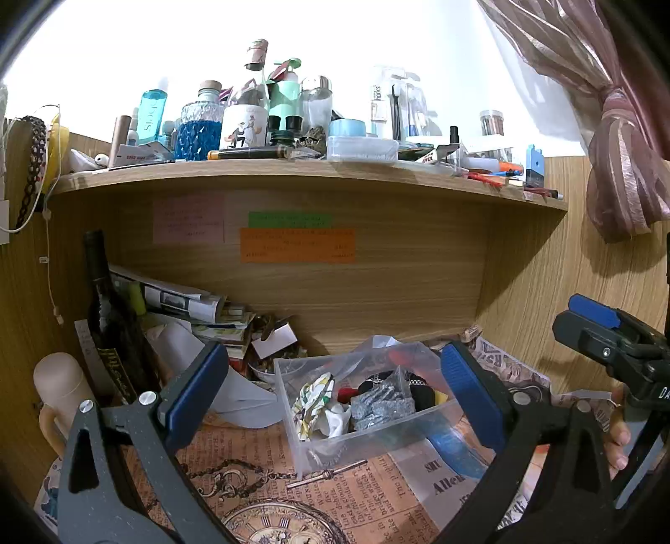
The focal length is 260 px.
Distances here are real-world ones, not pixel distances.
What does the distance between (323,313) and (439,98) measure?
525mm

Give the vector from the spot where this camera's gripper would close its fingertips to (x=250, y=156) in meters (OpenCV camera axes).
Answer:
(-0.075, -0.137, 0.073)

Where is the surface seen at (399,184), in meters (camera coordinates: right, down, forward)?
(0.067, -0.091, 0.252)

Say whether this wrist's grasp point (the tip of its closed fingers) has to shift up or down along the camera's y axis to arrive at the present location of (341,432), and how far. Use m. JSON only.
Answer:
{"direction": "down", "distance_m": 0.147}

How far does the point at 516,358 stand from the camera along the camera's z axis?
1.333 ft

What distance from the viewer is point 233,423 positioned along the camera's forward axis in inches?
11.15

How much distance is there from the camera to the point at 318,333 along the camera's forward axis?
1.629ft

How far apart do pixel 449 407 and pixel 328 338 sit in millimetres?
282

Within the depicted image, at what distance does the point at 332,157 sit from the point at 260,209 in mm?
246

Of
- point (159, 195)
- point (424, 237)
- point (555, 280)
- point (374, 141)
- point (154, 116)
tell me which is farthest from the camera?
point (424, 237)

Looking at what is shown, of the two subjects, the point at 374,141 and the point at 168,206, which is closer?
the point at 374,141

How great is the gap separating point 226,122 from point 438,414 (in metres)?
0.419

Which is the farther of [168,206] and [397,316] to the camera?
[397,316]

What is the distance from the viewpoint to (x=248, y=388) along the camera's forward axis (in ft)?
1.184

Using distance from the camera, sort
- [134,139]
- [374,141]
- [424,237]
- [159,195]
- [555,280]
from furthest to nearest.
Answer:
1. [424,237]
2. [159,195]
3. [555,280]
4. [134,139]
5. [374,141]

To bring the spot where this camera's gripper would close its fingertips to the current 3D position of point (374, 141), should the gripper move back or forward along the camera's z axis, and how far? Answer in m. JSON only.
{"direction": "forward", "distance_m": 0.070}

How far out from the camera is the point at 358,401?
0.269 meters

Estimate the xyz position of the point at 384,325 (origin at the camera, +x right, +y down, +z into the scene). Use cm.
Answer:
(10.4, 11.3, 52.0)

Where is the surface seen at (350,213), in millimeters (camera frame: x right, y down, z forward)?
(28, -104, 449)

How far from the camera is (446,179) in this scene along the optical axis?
9.43 inches

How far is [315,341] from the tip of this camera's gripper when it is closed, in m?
0.385

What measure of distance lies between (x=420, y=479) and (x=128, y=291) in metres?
0.446

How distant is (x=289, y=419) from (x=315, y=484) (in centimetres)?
9.4

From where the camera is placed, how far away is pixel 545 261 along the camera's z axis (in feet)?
1.142

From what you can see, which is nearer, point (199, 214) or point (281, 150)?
point (281, 150)

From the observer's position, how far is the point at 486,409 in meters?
0.067

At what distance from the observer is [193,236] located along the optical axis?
0.405 m
